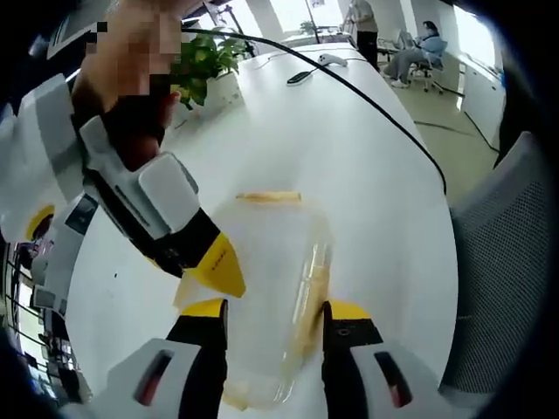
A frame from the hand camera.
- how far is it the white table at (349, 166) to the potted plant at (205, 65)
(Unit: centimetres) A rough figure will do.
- Straight line: 49 cm.
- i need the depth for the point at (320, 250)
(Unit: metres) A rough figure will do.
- Depth: 0.20 m.
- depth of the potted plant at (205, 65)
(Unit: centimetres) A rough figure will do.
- 37 cm, roughly.
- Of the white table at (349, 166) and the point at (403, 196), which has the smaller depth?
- Should be the point at (403, 196).
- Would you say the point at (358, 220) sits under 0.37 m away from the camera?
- Yes.
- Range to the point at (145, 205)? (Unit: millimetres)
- Depth: 63 mm.
